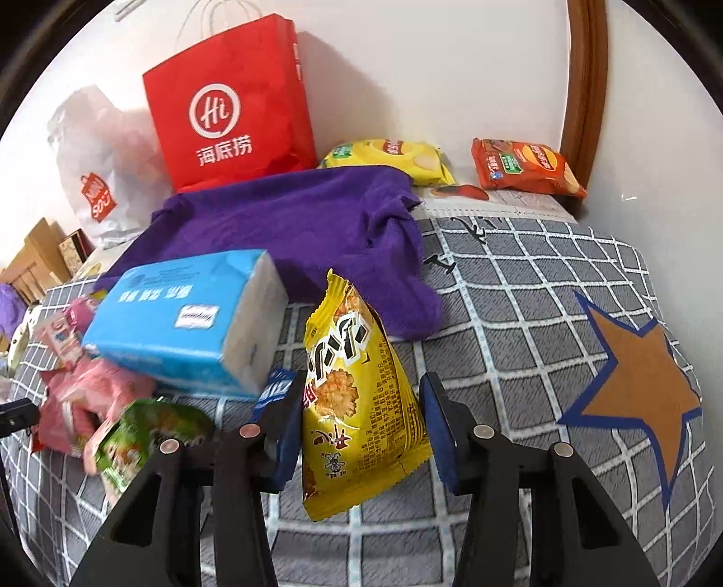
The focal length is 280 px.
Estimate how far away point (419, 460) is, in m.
0.10
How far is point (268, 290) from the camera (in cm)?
17.4
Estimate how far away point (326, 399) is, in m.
0.09
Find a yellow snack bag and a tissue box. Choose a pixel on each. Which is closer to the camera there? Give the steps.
Yellow snack bag: at (362, 426), depth ~ 8.9 cm
Tissue box: at (197, 324), depth ~ 12.7 cm
Depths: 8.9 < 12.7
Closer: yellow snack bag
